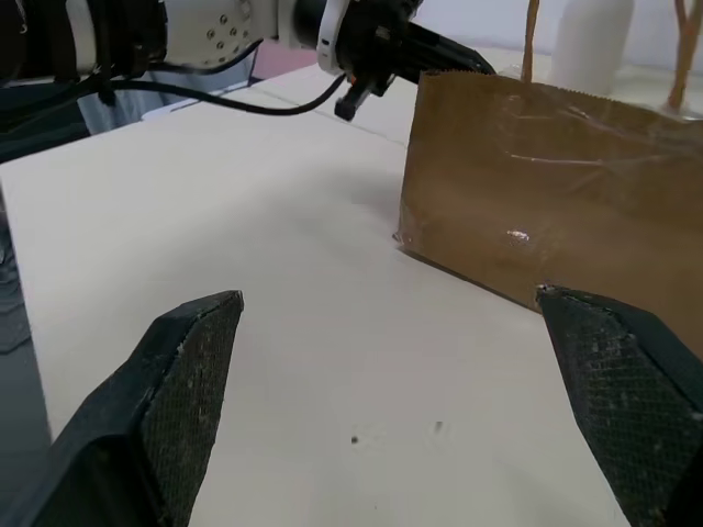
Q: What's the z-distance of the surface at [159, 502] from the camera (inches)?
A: I'd estimate 2.5 in.
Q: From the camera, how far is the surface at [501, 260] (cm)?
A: Maybe 25.8 cm.
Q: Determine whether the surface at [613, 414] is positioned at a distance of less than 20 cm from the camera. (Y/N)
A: Y
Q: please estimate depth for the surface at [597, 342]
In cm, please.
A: That's 7.7 cm.
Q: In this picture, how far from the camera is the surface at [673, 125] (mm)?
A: 190 mm from the camera.
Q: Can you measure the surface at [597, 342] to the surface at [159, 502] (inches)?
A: Estimated: 3.0 in.
